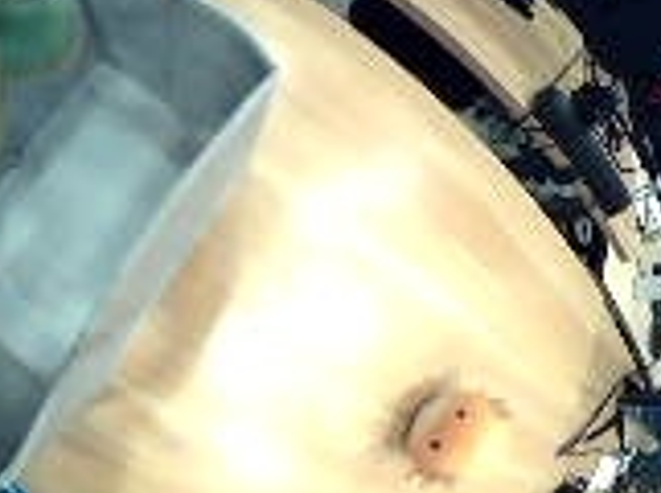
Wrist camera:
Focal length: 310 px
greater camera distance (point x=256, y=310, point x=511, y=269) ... Point x=511, y=269
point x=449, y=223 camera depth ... 42.2 cm
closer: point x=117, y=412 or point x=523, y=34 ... Point x=117, y=412
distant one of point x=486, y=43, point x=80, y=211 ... Point x=486, y=43
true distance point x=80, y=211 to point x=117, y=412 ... 20.9 cm
